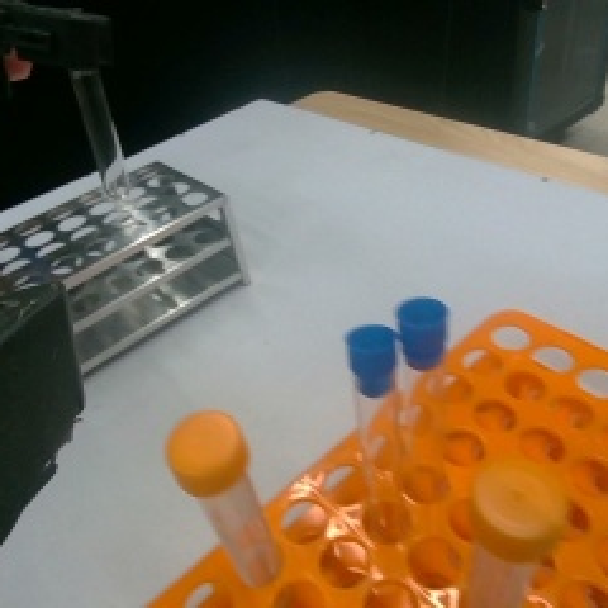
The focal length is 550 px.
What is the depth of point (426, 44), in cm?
142.6
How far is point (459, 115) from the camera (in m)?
1.568
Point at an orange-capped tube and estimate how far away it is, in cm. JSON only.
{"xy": [518, 495], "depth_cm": 11.9}
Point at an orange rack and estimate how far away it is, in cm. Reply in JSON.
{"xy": [530, 404], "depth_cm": 23.5}
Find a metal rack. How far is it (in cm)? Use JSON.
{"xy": [143, 252], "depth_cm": 35.8}
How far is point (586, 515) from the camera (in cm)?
19.7
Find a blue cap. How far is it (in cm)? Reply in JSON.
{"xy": [368, 340], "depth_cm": 17.0}
